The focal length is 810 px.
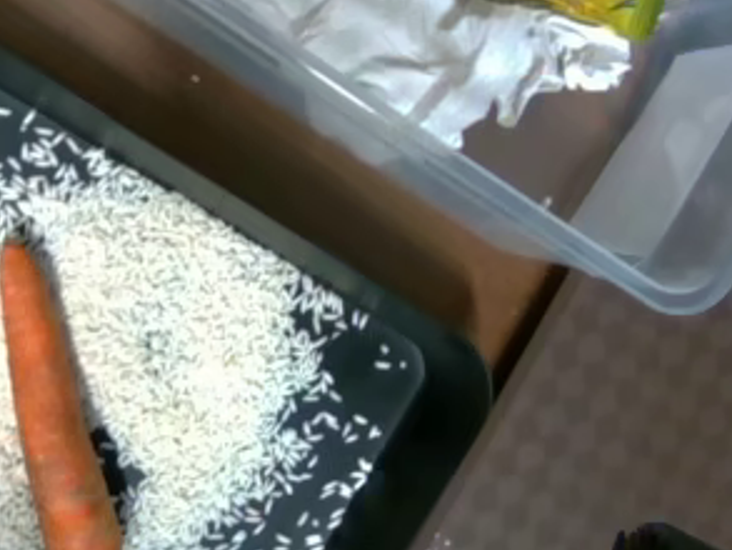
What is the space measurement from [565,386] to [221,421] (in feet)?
0.493

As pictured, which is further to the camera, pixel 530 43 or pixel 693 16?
pixel 693 16

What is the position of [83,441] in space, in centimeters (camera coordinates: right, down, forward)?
(-10.4, 6.1, 28.5)

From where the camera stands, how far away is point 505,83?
0.995ft

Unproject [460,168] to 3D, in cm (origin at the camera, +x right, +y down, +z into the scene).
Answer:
(2.6, -3.1, 24.5)

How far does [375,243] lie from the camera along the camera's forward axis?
1.107 feet

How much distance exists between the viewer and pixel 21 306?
0.277 metres

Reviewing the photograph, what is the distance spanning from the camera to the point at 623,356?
1.228 feet

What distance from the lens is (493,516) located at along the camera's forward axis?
361 millimetres

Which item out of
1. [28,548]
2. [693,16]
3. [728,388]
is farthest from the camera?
[728,388]

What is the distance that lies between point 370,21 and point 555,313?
0.147m

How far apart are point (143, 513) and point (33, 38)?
0.188 meters

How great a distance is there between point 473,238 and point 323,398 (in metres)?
0.091

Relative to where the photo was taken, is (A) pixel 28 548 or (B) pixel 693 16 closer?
(A) pixel 28 548

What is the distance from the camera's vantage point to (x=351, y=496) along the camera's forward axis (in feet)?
1.115

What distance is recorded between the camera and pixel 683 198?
304mm

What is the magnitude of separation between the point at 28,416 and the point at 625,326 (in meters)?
0.252

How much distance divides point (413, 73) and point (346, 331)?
10.3 cm

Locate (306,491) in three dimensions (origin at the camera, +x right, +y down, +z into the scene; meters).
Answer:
(-0.025, 0.089, 0.333)

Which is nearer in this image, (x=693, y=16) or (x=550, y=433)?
(x=693, y=16)

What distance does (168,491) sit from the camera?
314 millimetres

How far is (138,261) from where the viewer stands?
0.991 ft

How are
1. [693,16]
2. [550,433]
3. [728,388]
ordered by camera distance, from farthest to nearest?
[728,388], [550,433], [693,16]
